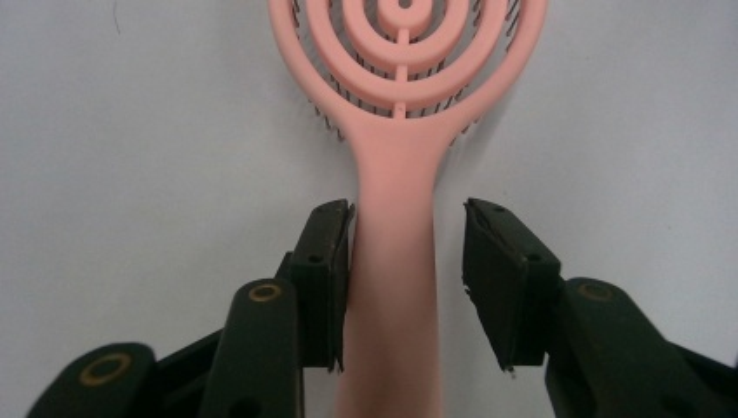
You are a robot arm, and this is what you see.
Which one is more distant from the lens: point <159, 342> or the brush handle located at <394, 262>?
point <159, 342>
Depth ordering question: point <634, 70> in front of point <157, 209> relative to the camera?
no
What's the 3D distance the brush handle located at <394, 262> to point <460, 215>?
about 0.047 m
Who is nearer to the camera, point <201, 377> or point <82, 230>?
point <201, 377>
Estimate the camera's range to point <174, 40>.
about 0.127 m
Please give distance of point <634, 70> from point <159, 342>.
about 0.186 m
